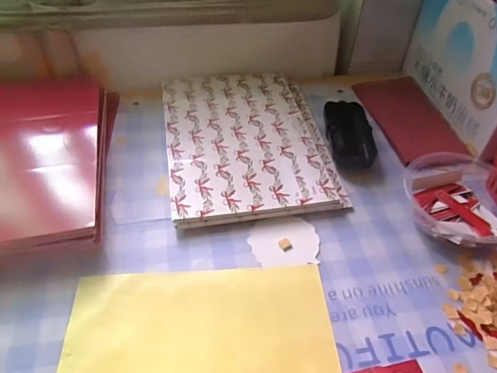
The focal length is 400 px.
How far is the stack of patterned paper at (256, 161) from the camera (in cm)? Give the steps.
Edge pixels: (170, 204), (351, 204)
Real size ≈ 22.7 cm
Size in pixels = 351 - 170 = 181 px
Depth = focal length · real size / size in pixels = 400 · 22.7 / 181 = 50.2 cm
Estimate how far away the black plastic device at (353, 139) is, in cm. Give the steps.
Edge pixels: (341, 100), (357, 170)
Real size ≈ 8.9 cm
Size in pixels = √((357 - 341)² + (170 - 100)²) = 72 px
Depth = focal length · real size / size in pixels = 400 · 8.9 / 72 = 49.4 cm
